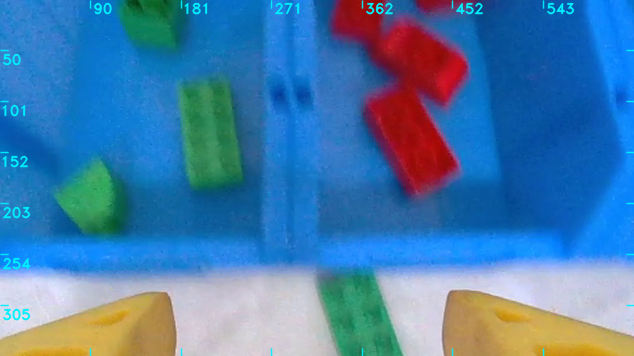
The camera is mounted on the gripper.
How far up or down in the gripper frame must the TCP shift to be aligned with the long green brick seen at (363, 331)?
14.0cm down.
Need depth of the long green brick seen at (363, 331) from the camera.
Approx. 26.4cm.
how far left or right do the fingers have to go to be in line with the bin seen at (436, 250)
6.5cm to the right.
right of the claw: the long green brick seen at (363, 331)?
Yes.
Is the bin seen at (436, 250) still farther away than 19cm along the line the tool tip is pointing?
No.
